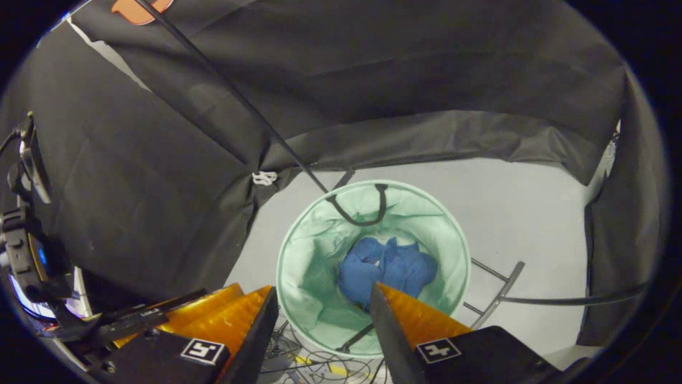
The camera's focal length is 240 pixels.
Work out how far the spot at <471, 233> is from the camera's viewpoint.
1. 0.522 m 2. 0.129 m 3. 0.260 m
1.
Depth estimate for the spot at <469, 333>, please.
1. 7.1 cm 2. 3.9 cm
1.
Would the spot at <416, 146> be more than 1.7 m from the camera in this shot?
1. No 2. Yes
1.
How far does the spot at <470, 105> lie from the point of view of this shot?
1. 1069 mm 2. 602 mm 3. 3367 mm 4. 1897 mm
2.
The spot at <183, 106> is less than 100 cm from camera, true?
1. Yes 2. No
1.
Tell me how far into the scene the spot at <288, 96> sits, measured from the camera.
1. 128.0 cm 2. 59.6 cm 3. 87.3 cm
2.
